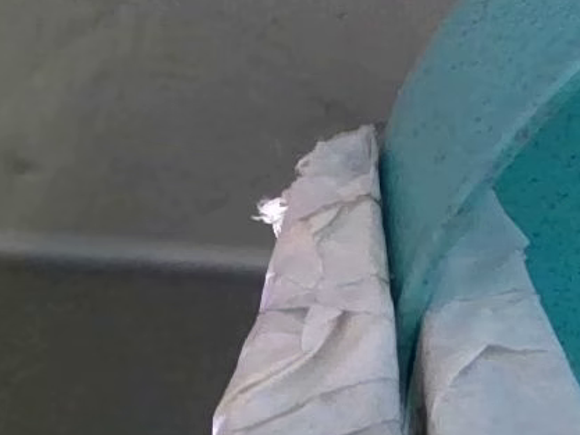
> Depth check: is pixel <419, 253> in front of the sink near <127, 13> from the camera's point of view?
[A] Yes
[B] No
A
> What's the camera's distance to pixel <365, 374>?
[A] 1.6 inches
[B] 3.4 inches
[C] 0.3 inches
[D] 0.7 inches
B
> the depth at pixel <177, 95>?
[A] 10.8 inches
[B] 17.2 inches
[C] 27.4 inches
B
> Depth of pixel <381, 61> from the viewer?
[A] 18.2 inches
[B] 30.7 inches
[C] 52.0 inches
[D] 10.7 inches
A
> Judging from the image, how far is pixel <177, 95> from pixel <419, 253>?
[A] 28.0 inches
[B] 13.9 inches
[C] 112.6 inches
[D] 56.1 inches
B
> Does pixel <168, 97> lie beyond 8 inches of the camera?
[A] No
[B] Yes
B
